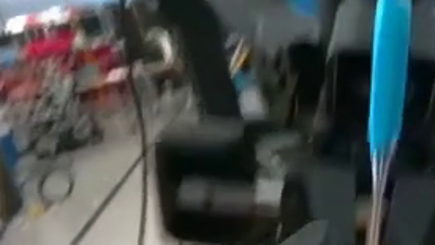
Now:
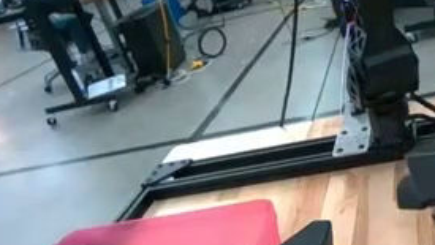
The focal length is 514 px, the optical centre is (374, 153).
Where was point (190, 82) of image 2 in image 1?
[29, 231]
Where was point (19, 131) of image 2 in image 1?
out of view
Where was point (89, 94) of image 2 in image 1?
out of view
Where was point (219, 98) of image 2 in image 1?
out of view
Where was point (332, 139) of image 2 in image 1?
out of view
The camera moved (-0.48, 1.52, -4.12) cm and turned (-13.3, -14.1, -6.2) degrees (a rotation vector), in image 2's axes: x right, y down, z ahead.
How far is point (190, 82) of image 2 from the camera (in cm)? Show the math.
In image 1: (29, 231)
Lens distortion: too large to triangulate
Depth ≈ 410.5 cm
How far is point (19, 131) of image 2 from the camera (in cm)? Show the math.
In image 1: out of view, so can't triangulate
Depth ≈ 393.7 cm
